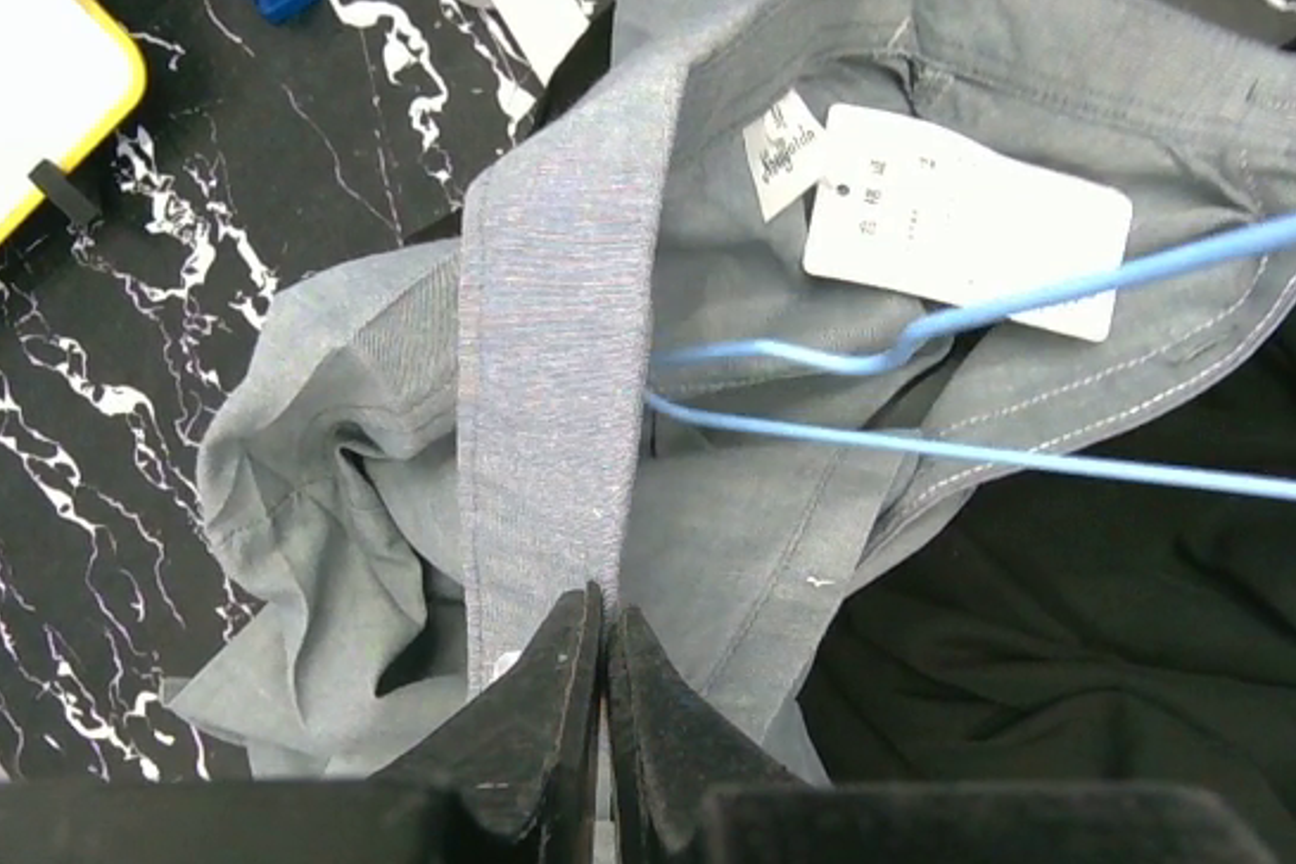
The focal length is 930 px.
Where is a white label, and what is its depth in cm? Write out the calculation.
Position in the image: (924, 214)
Edges: (821, 187), (1123, 252)
Size in the image = sqrt((1123 - 821)^2 + (252 - 187)^2) = 309 px
Physical size: about 9.0 cm
Distance from the camera = focal length * physical size / size in the image = 930 * 9.0 / 309 = 27.1 cm
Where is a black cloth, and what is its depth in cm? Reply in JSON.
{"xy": [1093, 630], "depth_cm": 32.9}
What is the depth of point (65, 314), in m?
0.465
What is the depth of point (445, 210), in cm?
41.3
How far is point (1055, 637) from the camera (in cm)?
33.0
